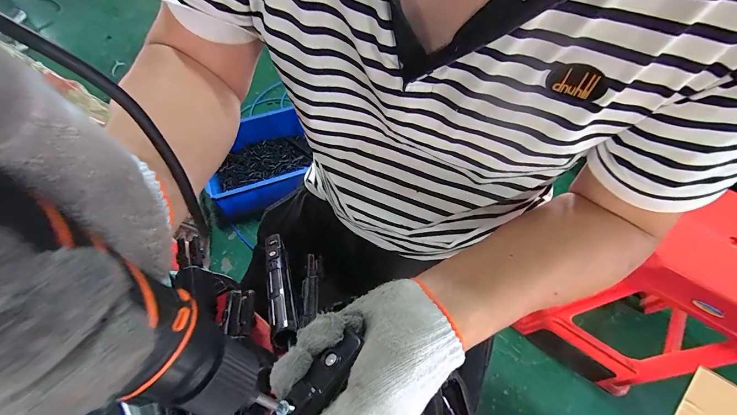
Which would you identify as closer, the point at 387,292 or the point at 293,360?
the point at 293,360

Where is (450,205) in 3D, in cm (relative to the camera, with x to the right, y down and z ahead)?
(8.6, -0.2, 33.0)

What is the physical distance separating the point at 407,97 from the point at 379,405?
0.21 m

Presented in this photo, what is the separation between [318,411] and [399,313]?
0.08 metres

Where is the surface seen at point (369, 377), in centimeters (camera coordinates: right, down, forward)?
(0.0, 9.9, 18.4)

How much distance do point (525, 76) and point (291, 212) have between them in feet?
1.24

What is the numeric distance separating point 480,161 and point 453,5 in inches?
4.94

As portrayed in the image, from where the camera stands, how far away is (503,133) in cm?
24.7

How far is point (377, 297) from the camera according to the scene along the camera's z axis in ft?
0.78

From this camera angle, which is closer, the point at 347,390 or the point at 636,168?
the point at 347,390

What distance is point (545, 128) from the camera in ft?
0.74

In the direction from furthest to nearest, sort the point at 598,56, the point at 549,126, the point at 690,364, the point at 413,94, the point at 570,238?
1. the point at 690,364
2. the point at 570,238
3. the point at 413,94
4. the point at 549,126
5. the point at 598,56

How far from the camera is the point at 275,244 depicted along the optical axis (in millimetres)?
459

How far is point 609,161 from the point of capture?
25.5cm

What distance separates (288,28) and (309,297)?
0.27 metres

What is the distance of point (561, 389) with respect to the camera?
3.479 ft

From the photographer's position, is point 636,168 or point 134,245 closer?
point 134,245

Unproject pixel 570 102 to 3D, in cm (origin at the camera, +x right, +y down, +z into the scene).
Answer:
(13.3, -6.9, 20.7)

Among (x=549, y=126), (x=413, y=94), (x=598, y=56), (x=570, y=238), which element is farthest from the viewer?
(x=570, y=238)

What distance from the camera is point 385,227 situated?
0.36m

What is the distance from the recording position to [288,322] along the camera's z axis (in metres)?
0.33

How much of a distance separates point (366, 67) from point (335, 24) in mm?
37

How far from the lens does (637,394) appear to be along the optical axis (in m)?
0.97
